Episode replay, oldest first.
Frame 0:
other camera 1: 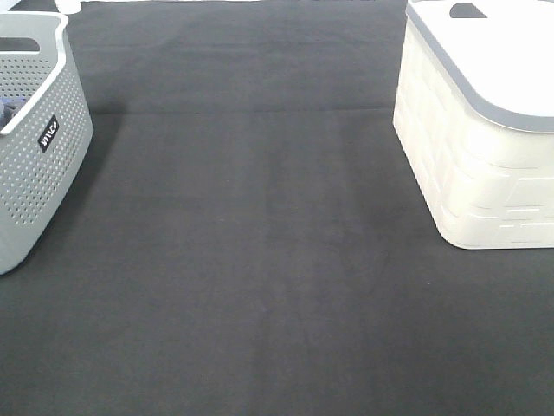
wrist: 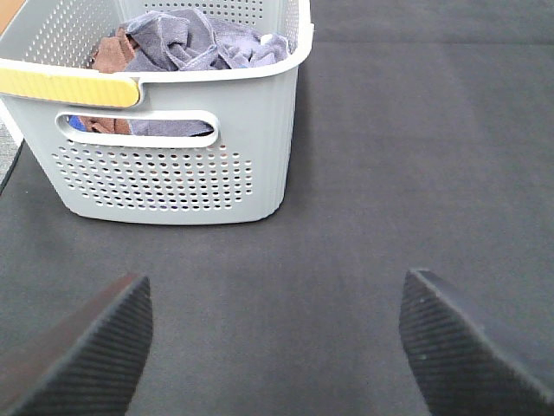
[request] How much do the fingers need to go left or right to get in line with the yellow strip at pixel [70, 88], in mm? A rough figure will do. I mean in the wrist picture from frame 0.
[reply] left by 134
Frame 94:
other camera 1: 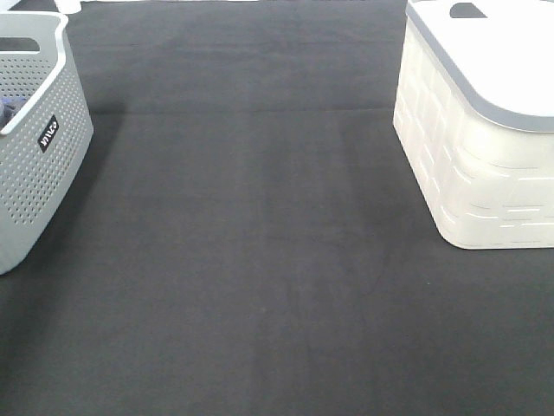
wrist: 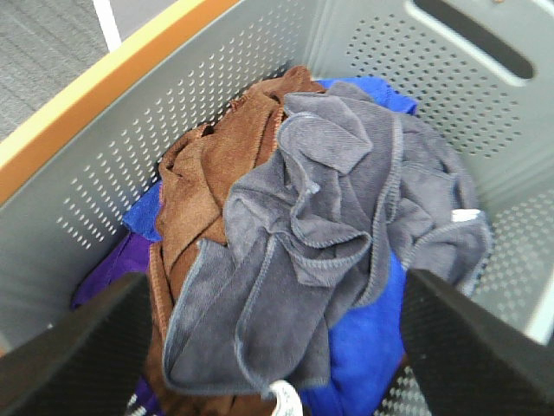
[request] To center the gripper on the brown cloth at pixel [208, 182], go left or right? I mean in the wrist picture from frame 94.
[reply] left
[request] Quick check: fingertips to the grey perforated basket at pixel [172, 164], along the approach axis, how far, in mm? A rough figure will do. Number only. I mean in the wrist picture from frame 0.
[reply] 241
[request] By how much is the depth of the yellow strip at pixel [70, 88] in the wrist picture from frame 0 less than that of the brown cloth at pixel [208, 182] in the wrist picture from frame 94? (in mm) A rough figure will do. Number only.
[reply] 45
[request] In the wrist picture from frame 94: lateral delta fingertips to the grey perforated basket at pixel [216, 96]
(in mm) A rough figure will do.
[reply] left by 44
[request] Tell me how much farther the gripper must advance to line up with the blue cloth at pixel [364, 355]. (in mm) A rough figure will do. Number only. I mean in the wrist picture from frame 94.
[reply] 135
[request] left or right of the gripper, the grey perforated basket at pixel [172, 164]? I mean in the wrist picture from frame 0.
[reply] left
